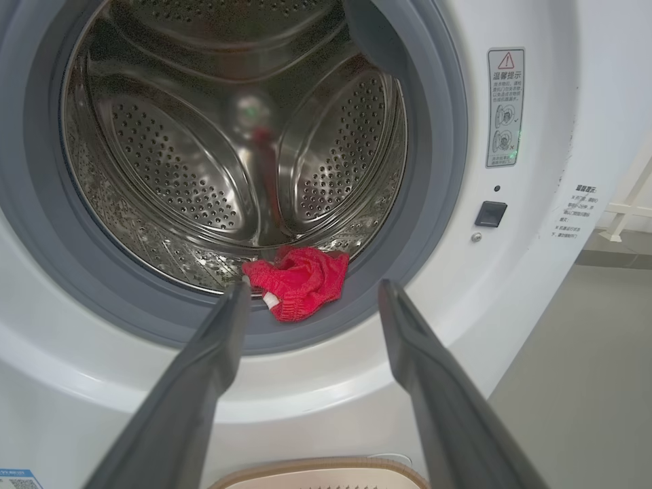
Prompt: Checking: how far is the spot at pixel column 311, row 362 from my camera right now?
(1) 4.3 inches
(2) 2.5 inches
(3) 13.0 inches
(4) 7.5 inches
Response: 3

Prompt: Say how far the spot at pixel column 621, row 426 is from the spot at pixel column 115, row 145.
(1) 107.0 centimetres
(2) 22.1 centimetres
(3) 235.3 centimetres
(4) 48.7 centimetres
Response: 1

